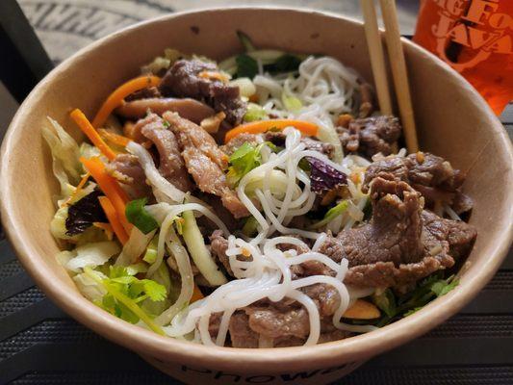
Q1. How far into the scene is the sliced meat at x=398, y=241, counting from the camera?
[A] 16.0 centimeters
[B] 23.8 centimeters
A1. B

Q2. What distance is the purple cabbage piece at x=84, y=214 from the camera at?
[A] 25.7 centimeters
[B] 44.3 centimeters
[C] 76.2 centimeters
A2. A

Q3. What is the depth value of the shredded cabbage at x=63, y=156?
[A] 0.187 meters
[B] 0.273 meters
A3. B

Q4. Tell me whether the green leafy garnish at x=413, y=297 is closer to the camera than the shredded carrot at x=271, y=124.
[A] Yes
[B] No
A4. A

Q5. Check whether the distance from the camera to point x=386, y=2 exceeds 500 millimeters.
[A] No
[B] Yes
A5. A

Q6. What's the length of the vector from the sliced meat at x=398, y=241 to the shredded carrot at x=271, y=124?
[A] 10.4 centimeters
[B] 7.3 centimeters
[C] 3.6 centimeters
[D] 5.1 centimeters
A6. B

